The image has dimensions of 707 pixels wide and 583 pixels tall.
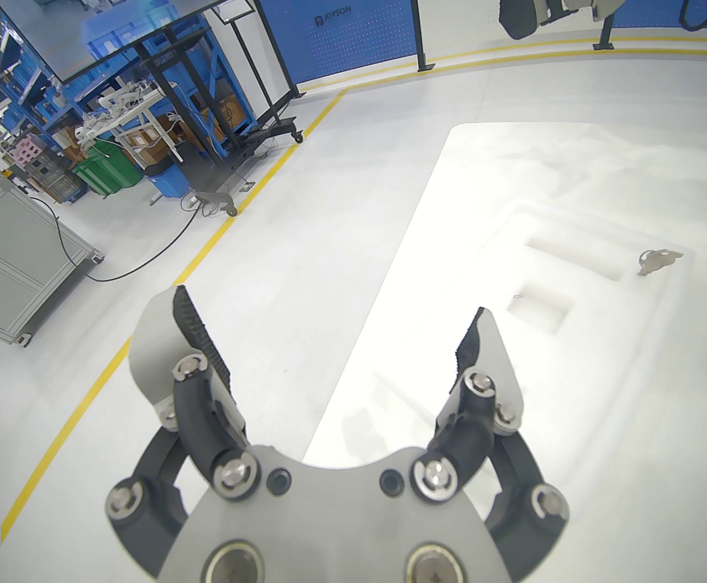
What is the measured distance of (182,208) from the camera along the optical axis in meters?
2.304

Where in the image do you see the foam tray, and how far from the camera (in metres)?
(558,265), 0.283 metres

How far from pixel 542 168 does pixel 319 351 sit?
0.859 metres

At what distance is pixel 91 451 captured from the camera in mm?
1085

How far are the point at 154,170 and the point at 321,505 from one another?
316.5 centimetres

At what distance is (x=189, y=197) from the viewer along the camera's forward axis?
2.363m

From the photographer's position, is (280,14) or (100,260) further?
(280,14)

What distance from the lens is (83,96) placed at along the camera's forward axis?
8.456 ft

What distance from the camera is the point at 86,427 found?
1.174 m

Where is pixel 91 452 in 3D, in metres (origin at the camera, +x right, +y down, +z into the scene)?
(-1.094, 0.693, 1.082)

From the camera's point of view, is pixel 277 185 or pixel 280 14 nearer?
pixel 277 185

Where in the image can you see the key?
[656, 260]

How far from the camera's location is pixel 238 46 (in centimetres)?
247.3

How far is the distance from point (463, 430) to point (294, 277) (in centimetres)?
129.1

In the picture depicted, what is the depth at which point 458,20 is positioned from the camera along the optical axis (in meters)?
2.099

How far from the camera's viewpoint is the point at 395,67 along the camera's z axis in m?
2.583

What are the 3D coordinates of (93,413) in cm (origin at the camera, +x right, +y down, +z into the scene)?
(-120.4, 57.4, 121.6)

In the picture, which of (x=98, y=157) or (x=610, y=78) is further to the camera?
(x=98, y=157)

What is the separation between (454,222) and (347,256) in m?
0.916
